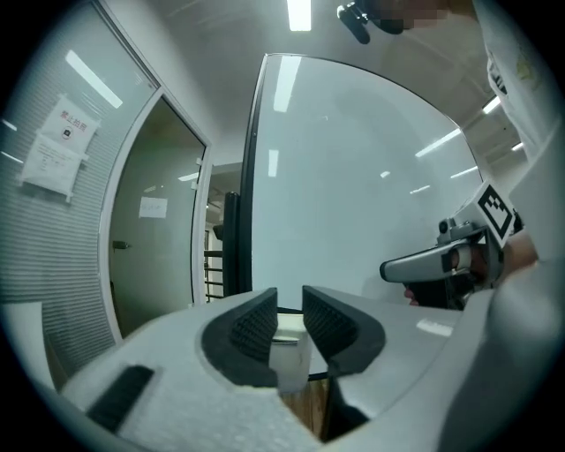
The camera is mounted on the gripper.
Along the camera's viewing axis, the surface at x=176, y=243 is 114.5 centimetres out.
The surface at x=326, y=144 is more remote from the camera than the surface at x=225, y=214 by 3.8 centimetres.
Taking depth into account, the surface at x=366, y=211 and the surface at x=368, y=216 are 0.9 centimetres apart.
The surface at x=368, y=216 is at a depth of 20.1 centimetres.
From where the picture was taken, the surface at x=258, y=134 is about 20.8 centimetres away.
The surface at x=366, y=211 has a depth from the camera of 20.2 centimetres.
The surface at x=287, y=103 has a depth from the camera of 22.3 centimetres.
